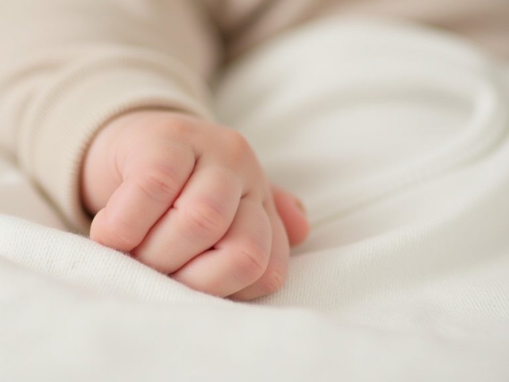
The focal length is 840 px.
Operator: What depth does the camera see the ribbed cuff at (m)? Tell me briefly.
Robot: 0.207 meters, roughly.
